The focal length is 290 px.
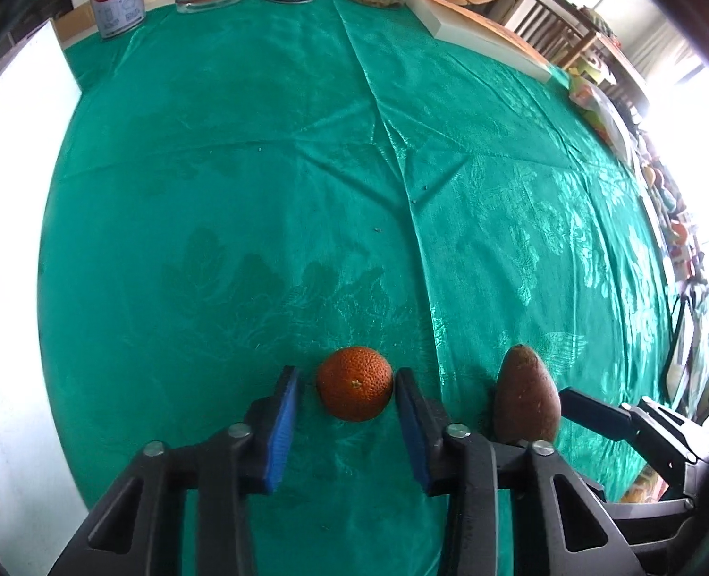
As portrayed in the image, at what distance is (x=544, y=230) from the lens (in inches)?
7.48

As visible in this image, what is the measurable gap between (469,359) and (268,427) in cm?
11.4

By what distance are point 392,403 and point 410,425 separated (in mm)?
41

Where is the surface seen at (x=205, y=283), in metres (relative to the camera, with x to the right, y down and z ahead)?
(-0.070, -0.003, 0.125)

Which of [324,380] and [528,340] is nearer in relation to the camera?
[324,380]

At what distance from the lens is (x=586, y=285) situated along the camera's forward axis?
192 mm

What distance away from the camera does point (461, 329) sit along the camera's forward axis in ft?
0.493

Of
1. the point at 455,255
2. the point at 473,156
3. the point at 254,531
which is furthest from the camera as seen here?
the point at 473,156

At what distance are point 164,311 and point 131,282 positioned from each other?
0.085ft

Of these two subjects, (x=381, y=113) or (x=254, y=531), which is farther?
(x=381, y=113)

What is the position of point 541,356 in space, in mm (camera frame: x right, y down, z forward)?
(125, 44, 162)

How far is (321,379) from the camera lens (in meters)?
0.112

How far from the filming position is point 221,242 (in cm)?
13.1

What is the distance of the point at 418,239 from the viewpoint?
0.513ft

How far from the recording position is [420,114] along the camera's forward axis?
0.185 meters

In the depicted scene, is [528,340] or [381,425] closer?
[381,425]

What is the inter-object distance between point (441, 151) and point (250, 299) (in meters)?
0.155

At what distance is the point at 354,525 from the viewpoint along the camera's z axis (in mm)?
112

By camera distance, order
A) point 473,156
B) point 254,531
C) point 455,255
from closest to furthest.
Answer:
point 254,531 → point 455,255 → point 473,156

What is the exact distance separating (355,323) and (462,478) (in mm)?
90

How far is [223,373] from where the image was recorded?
0.118 meters

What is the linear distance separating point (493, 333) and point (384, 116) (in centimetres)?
15.8

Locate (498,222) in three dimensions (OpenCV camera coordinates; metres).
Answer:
(0.098, -0.045, 0.177)
